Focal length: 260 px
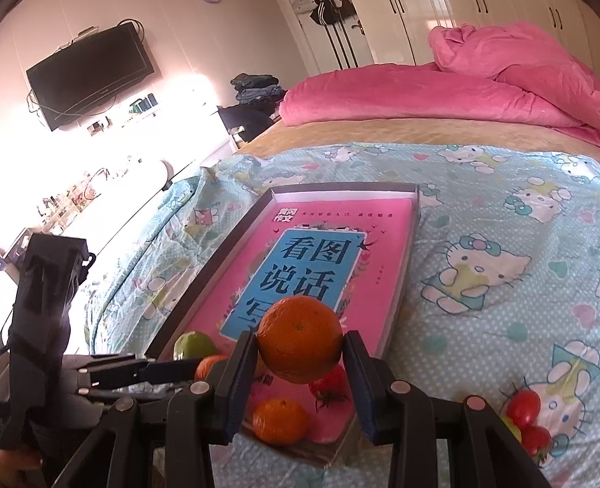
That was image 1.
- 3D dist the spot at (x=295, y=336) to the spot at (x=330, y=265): 0.174 metres
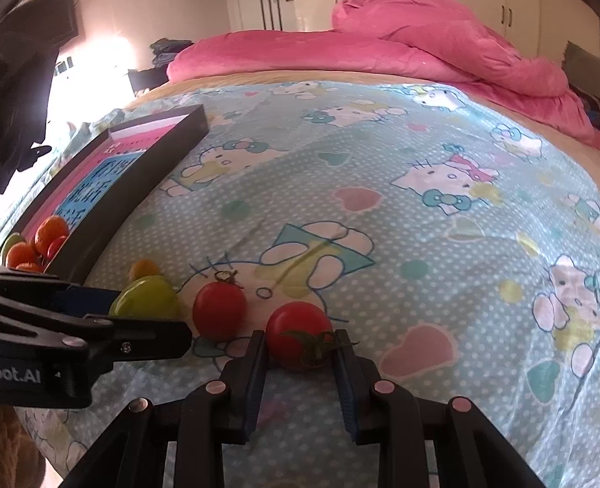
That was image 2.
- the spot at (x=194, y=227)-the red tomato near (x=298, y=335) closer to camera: The red tomato near (x=298, y=335)
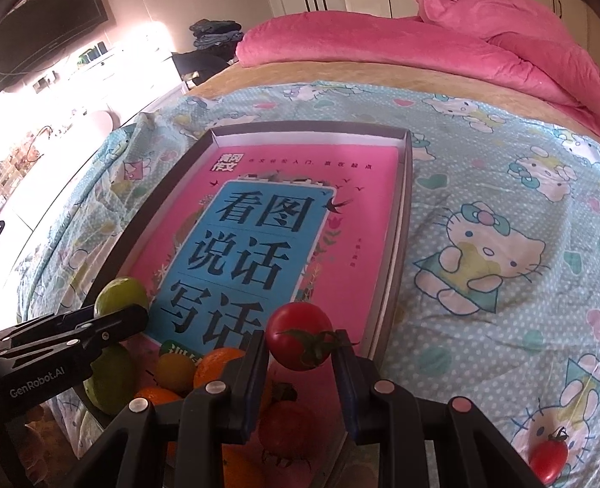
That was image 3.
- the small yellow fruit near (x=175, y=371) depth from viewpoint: 0.125 metres
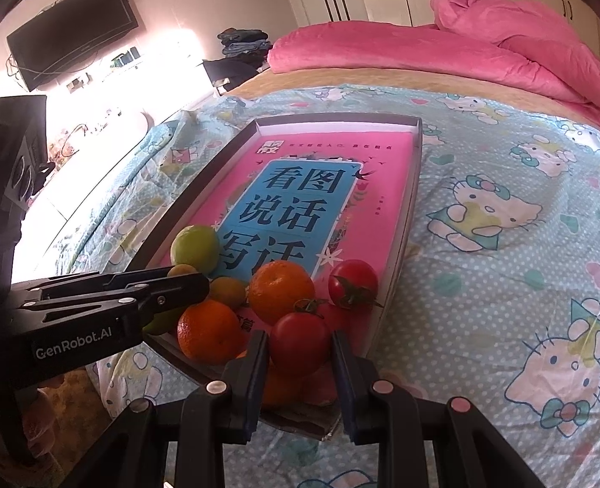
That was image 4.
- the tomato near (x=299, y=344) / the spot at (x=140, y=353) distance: 0.174 metres
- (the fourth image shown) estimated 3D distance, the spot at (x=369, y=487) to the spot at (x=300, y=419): 0.060 metres
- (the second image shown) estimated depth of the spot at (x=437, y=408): 0.062 metres
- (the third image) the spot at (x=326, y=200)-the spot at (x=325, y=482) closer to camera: The spot at (x=325, y=482)
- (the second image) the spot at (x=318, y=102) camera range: 0.344 metres
